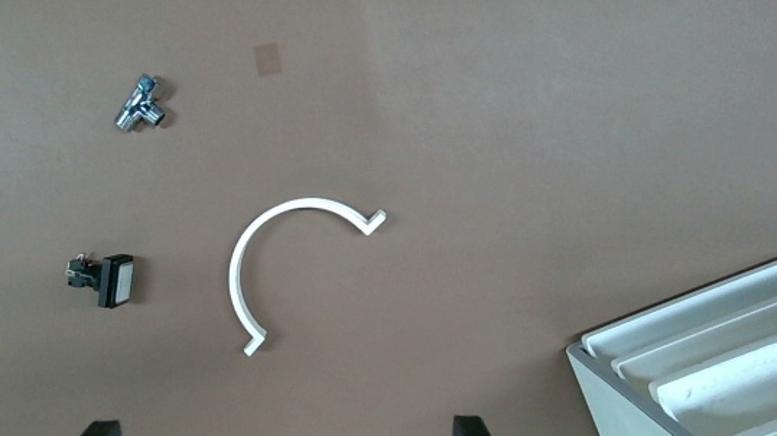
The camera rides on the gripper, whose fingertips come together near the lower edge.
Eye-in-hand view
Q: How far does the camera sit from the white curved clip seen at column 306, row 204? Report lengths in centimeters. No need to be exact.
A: Approx. 56 cm.
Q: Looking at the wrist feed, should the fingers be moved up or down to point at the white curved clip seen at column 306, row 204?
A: Up.
